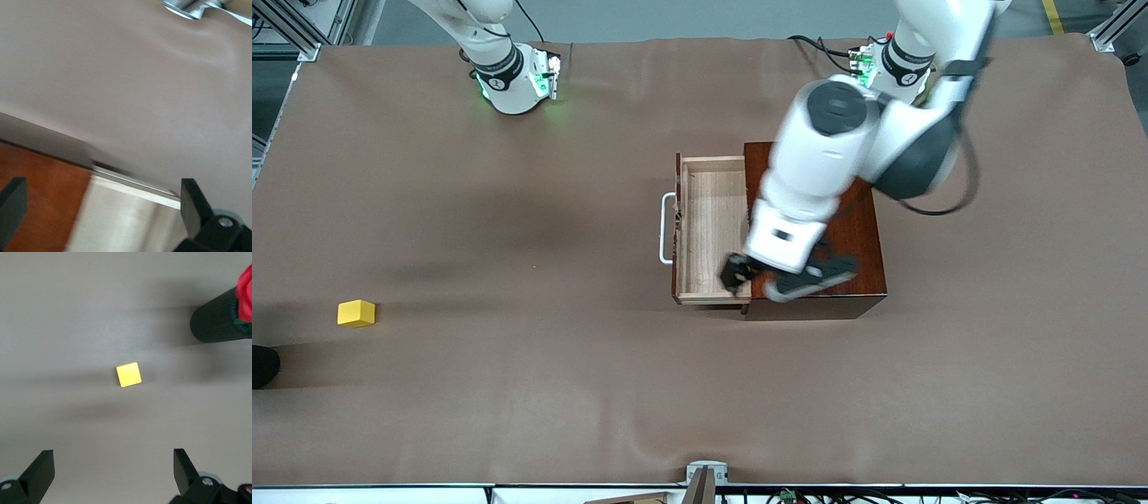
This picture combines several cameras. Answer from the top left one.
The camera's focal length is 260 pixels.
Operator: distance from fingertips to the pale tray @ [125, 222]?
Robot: 38.1 cm
